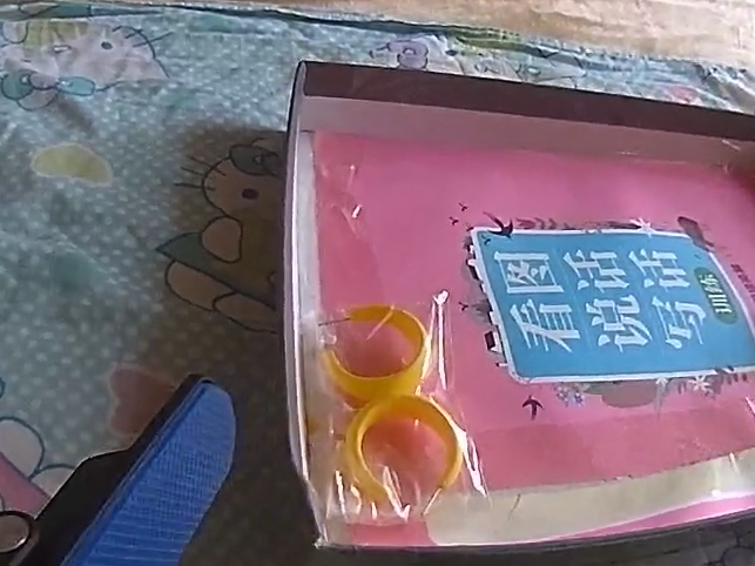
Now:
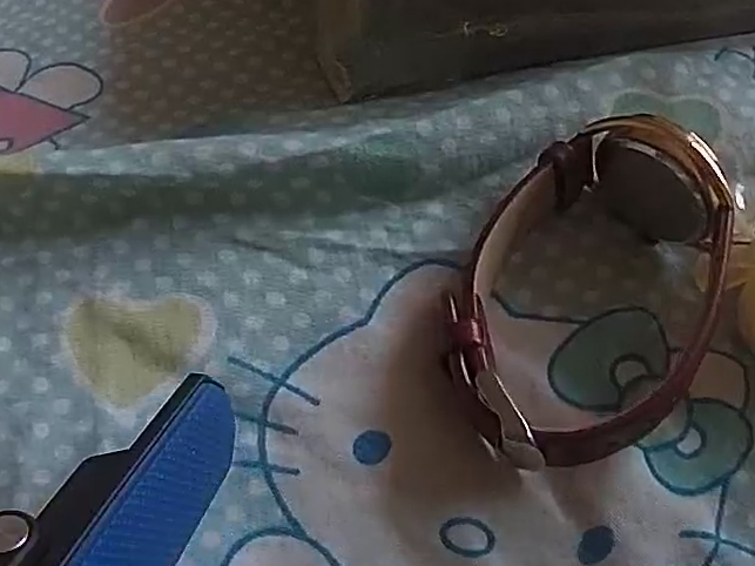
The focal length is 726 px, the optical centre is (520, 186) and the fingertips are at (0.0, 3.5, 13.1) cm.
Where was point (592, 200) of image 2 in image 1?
out of view
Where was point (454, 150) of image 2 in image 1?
out of view
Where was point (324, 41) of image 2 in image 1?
[309, 562]
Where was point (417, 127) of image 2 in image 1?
out of view
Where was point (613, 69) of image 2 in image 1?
out of view
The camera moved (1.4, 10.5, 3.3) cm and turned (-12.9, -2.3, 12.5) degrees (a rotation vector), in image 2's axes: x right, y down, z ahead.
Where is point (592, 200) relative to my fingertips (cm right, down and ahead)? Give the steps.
Match in image 1: out of view, so can't triangulate
Depth by eye ≈ 16.3 cm
Right of the camera = (x - centre x) * depth / focal length = (592 - 520) * 16.3 / 726 = 1.6 cm
Down from the camera = (y - centre y) * depth / focal length = (200 - 186) * 16.3 / 726 = 0.3 cm
From the fingertips = (right, down, depth) - fingertips = (1.6, 0.3, 16.3) - (0.0, 3.5, 13.1) = (1.6, -3.2, 3.2) cm
Between the fingers? no
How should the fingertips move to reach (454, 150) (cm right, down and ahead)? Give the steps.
Match in image 1: out of view, so can't triangulate
Depth by eye ≈ 15.7 cm
Right of the camera = (x - centre x) * depth / focal length = (454 - 520) * 15.7 / 726 = -1.4 cm
Down from the camera = (y - centre y) * depth / focal length = (150 - 186) * 15.7 / 726 = -0.8 cm
From the fingertips = (right, down, depth) - fingertips = (-1.4, -0.8, 15.7) - (0.0, 3.5, 13.1) = (-1.4, -4.3, 2.6) cm
Between the fingers? no
